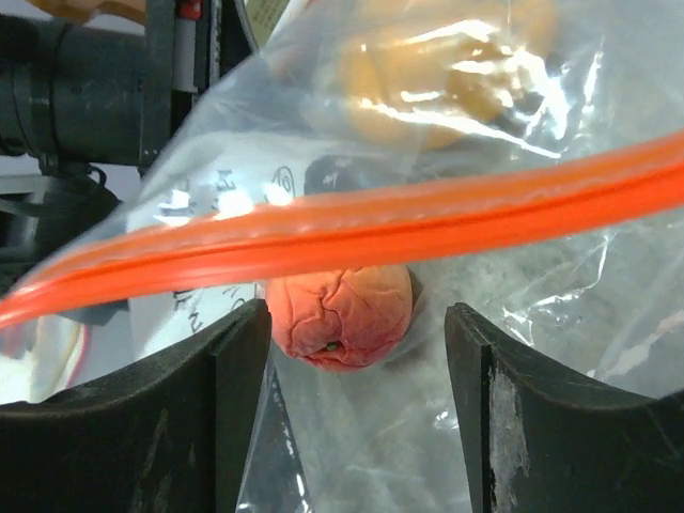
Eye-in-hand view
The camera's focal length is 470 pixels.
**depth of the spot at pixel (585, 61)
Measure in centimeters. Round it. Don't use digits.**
Seventeen centimetres

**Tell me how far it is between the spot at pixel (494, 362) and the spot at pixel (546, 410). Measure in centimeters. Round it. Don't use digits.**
Three centimetres

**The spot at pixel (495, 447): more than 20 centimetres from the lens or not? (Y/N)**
N

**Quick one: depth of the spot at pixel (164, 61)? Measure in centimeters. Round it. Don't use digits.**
Eighteen centimetres

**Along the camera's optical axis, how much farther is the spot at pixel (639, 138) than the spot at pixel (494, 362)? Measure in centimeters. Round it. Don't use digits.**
Six centimetres

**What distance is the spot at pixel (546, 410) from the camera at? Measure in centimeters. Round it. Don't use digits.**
Six centimetres

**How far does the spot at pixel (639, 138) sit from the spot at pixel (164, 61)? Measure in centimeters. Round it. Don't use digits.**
Eighteen centimetres

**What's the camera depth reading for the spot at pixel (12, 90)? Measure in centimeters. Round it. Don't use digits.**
Eighteen centimetres

